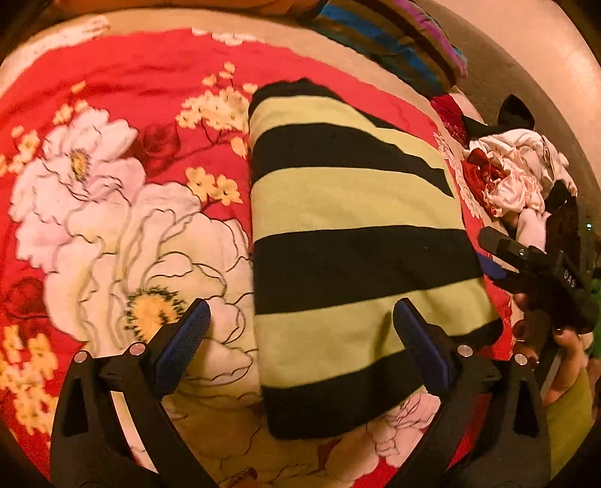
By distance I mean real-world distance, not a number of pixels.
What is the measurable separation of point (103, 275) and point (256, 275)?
0.324 ft

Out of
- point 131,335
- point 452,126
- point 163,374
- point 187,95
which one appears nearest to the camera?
point 163,374

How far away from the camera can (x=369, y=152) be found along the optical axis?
153 millimetres

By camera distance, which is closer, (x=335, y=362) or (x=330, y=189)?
(x=335, y=362)

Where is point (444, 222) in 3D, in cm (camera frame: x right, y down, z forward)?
(11.0, -1.2, 15.3)

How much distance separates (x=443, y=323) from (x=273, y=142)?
0.168 metres

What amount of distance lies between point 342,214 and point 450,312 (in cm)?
10.1

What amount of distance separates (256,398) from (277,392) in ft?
0.062

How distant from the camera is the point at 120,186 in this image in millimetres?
125

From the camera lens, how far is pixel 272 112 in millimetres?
157

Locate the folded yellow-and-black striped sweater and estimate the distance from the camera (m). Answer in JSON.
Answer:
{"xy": [353, 233], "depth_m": 0.129}

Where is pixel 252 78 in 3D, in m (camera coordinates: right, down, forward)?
(-0.056, -0.188, 0.219)

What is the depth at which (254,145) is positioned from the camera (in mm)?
159

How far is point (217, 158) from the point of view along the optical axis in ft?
0.557

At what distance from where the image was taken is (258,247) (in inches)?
5.03

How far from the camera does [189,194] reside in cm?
14.8

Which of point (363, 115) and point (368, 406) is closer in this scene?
point (368, 406)

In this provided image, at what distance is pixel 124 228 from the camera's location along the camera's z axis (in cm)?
11.9
